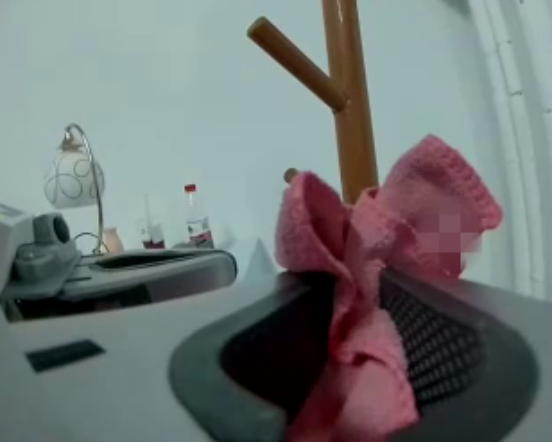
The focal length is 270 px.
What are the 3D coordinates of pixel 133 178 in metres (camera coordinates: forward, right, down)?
(0.869, -0.458, -0.115)

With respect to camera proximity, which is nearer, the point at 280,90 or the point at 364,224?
the point at 364,224

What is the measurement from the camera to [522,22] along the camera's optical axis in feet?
1.07

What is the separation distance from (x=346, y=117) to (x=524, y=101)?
65.1cm

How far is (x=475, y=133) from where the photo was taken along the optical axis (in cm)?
77.2

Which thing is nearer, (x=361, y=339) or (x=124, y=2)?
(x=361, y=339)

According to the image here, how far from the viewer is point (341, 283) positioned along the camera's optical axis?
107 millimetres

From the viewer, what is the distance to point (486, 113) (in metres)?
0.75

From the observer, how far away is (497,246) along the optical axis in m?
0.86

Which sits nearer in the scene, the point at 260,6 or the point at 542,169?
the point at 542,169

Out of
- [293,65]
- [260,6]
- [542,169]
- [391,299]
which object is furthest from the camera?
[260,6]

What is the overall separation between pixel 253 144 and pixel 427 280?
794mm

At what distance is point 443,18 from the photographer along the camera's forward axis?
2.232 feet

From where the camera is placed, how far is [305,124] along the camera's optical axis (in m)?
0.81

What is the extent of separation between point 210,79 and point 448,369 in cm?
90.3

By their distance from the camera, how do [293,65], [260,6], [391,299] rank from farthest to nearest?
[260,6], [293,65], [391,299]

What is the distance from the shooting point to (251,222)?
2.913ft

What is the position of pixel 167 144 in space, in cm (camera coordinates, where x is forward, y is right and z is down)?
(84.0, -34.6, -22.2)

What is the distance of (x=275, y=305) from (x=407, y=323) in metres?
0.05

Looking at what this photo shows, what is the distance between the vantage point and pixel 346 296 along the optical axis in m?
0.11

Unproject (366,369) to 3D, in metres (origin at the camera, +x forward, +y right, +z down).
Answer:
(0.101, 0.031, 0.059)

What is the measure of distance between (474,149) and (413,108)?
29.4cm

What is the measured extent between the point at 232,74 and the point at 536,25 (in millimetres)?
860
